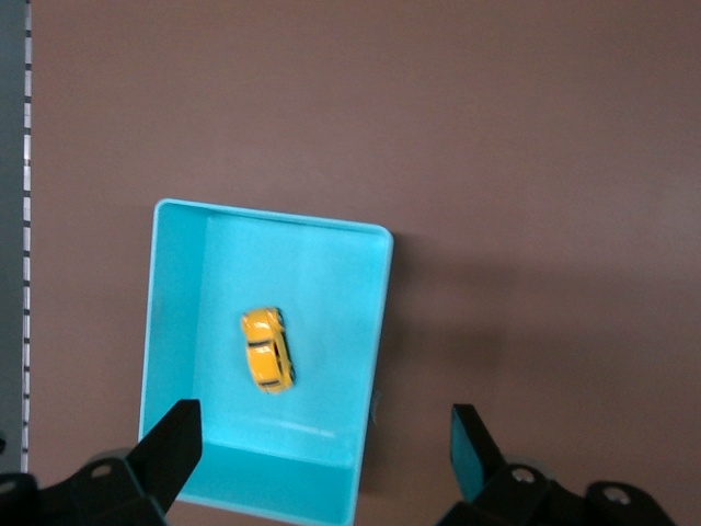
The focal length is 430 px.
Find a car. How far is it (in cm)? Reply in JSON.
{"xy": [271, 367], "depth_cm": 50.0}
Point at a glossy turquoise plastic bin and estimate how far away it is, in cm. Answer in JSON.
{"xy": [283, 454], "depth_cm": 54.8}
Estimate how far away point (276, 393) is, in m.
0.543
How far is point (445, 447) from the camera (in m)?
0.525
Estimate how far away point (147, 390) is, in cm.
46.1
